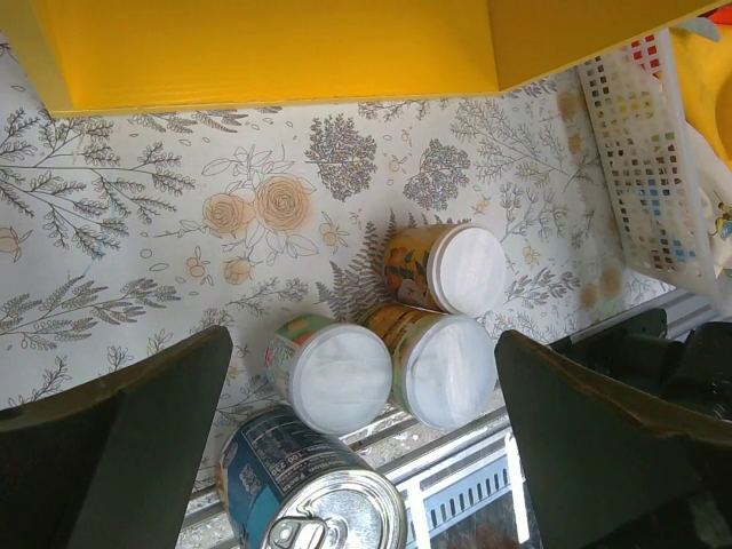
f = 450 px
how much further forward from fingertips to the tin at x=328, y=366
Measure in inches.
1.9 inches
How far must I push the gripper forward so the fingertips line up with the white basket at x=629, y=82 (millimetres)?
309 millimetres
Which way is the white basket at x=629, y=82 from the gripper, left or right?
right
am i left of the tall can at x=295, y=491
no
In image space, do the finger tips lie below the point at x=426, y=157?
yes
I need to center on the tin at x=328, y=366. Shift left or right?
left
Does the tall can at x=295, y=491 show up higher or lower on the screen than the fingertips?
lower
